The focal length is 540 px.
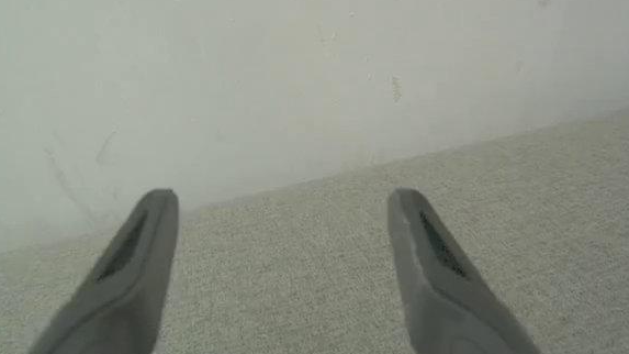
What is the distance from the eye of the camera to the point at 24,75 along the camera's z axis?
35.6cm

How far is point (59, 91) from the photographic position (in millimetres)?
367

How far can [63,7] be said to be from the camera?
0.340 metres

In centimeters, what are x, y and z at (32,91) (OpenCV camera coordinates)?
(-19.5, -5.9, 36.3)

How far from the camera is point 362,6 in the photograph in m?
0.384

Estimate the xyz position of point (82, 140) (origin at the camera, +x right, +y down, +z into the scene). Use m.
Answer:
(-0.169, -0.027, 0.387)

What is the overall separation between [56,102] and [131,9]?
0.281 feet

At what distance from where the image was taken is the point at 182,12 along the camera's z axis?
359 millimetres

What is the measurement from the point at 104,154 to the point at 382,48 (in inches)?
8.74

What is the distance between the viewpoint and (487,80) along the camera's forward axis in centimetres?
43.5

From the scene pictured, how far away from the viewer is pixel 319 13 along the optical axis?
0.380 metres

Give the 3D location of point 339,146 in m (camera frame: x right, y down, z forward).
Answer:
(0.020, -0.025, 0.435)

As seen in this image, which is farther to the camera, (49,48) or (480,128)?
(480,128)

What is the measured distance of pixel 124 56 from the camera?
365 mm

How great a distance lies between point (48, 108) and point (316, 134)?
0.644ft

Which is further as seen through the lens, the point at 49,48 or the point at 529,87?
the point at 529,87

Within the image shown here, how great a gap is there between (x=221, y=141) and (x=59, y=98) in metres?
0.118

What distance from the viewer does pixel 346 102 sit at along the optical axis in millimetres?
417

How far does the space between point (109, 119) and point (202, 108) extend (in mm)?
67

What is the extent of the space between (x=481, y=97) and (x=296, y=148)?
0.157m
